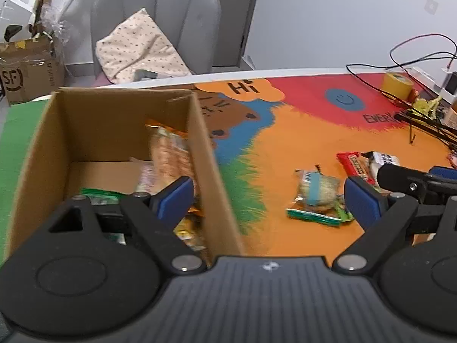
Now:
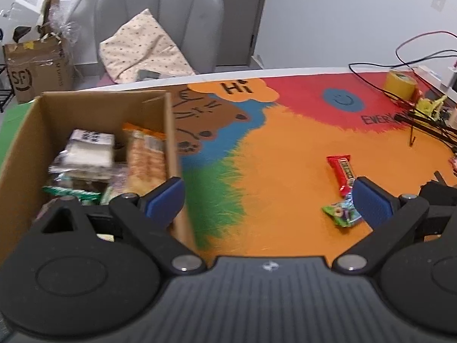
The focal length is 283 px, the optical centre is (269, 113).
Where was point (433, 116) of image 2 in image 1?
[430, 115]
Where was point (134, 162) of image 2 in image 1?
[164, 160]
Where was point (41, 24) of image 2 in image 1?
[32, 22]
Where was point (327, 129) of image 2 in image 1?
[333, 127]
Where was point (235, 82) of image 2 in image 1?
[241, 82]
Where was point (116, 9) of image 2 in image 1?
[113, 8]
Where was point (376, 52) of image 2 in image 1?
[369, 53]
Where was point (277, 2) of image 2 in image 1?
[268, 3]
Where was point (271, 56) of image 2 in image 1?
[262, 57]
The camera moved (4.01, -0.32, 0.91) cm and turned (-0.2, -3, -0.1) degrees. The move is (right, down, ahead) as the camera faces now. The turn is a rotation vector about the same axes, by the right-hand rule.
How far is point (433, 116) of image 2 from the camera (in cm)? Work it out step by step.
Same point in image 1: (430, 115)
Lens distortion: too large to triangulate
Estimated depth ≈ 57.5 cm
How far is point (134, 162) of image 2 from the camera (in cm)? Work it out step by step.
Same point in image 1: (164, 160)
Lens distortion: too large to triangulate
Estimated depth ≈ 24.7 cm
